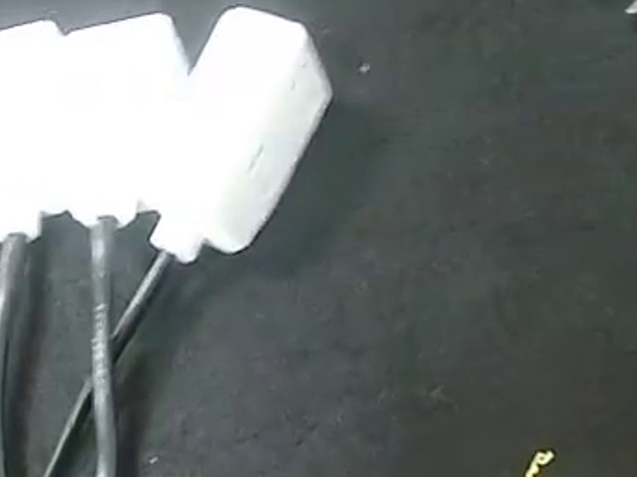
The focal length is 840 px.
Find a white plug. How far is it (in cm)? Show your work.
Location: (257, 95)
Opposite edges: (176, 255), (292, 22)
Apparent size = √((292 - 176)² + (255 - 22)²) = 260 px
Physical size ≈ 5.7 cm
Depth = focal length × physical size / apparent size = 840 × 5.7 / 260 = 18.4 cm
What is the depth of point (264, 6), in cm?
22.6
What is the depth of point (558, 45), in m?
0.202
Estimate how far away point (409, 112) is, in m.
0.206
